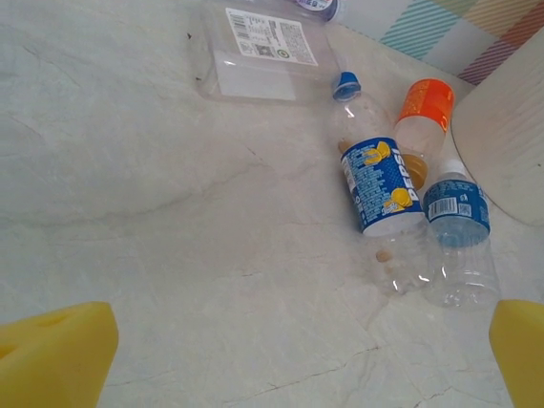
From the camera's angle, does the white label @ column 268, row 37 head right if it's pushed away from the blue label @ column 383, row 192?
no
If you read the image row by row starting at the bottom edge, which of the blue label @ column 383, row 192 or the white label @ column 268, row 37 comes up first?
the blue label
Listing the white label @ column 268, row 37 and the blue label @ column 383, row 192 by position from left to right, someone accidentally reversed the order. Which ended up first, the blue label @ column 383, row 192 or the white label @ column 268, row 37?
the blue label
